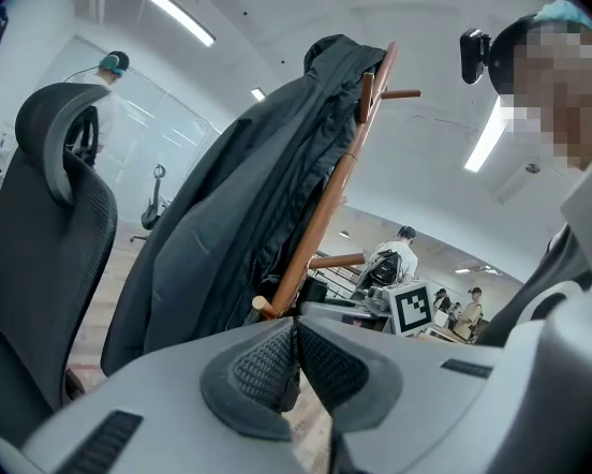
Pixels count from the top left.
Measure point (243,197) to point (252,167), straight line. Report lengths in m.

Looks like 0.04 metres.

In terms of depth, which comes first from the camera: point (243,197) or point (220,109)?

Point (243,197) is nearer.

Is point (268,118) less than 0.09 metres from the camera?

No.

Relative to the camera, is point (252,167) nearer than point (145,196)?

Yes.

